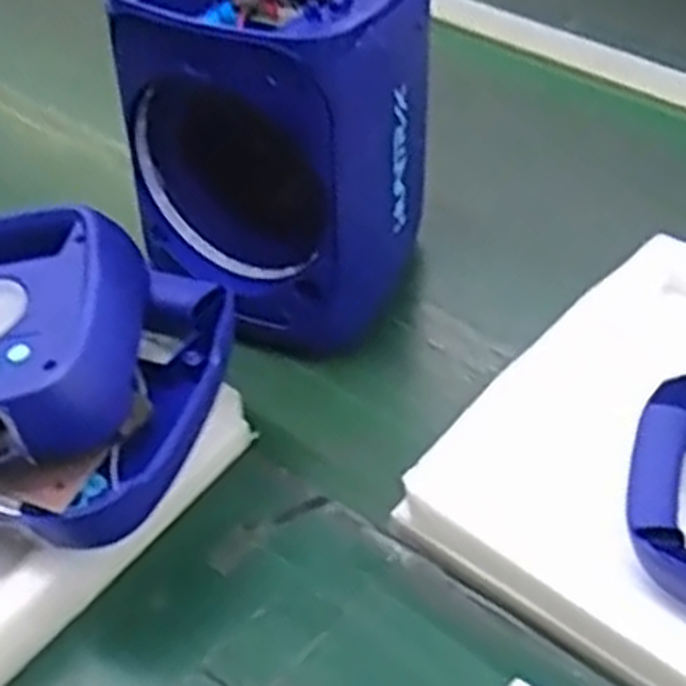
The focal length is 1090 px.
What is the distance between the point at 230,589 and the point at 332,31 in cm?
30.4

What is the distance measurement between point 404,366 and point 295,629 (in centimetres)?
22.2

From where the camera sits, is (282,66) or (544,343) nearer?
(282,66)

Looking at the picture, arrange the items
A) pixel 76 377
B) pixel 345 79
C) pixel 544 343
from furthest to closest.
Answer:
pixel 544 343 → pixel 345 79 → pixel 76 377

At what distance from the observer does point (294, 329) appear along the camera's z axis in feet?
2.294

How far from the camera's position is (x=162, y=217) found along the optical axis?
724 mm

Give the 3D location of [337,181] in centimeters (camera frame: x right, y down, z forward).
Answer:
(-0.3, -9.3, 64.0)

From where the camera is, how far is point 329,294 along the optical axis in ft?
2.248

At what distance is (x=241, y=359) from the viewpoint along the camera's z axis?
0.697 m

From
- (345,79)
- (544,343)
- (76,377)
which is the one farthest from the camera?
(544,343)

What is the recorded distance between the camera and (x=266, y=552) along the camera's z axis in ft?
1.953

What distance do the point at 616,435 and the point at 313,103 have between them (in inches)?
10.25

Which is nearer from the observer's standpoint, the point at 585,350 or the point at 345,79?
the point at 345,79

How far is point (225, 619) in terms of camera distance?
0.565 metres

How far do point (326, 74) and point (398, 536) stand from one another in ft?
0.840

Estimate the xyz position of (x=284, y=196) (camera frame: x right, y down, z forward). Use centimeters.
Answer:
(-3.6, -8.9, 67.0)

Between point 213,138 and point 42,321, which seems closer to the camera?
point 42,321

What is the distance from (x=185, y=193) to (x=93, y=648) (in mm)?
300

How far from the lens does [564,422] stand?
64.2 centimetres

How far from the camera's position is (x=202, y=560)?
0.597 m

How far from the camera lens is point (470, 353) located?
28.97 inches

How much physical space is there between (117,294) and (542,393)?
25.3 centimetres

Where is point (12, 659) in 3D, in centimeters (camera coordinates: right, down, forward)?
(-16.3, 15.6, 53.1)
